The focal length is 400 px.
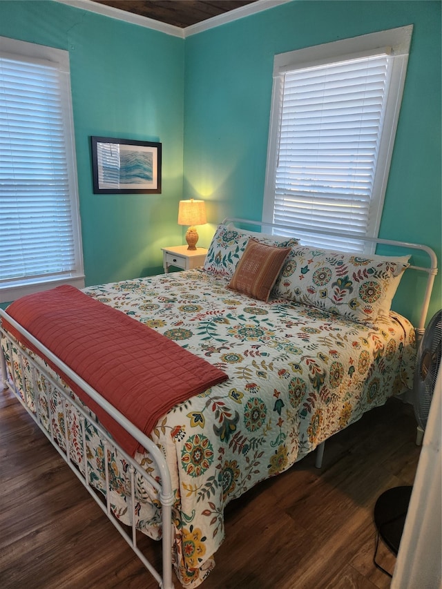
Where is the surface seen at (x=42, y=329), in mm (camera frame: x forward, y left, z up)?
(2020, 895, -177)

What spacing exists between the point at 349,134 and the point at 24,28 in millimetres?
2447

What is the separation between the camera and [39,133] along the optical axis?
3.15 m

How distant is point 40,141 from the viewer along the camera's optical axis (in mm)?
3172

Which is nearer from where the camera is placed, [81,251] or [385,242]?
[385,242]

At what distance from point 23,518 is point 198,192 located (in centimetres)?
308

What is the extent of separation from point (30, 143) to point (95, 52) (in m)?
0.94

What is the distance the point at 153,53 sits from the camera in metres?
3.63

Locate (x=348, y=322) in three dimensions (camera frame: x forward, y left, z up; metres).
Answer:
(2.28, -0.72, -0.16)

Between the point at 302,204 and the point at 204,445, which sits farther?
the point at 302,204

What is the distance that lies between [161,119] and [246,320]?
2.53 meters

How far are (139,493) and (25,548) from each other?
0.57m

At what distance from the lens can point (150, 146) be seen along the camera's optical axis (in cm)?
379

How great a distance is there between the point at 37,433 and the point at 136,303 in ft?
3.00

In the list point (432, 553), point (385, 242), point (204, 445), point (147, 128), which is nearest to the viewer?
point (432, 553)

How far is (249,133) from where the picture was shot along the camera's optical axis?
11.2 ft

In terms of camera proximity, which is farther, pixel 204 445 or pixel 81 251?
pixel 81 251

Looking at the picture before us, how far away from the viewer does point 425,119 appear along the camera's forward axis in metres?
2.34

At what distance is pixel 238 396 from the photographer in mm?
1536

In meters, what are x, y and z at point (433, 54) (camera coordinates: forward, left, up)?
(2.25, -1.19, 1.34)

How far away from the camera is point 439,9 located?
2191mm

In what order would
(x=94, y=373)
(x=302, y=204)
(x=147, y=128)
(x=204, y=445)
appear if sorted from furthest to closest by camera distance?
(x=147, y=128)
(x=302, y=204)
(x=94, y=373)
(x=204, y=445)

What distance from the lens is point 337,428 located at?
2033 mm
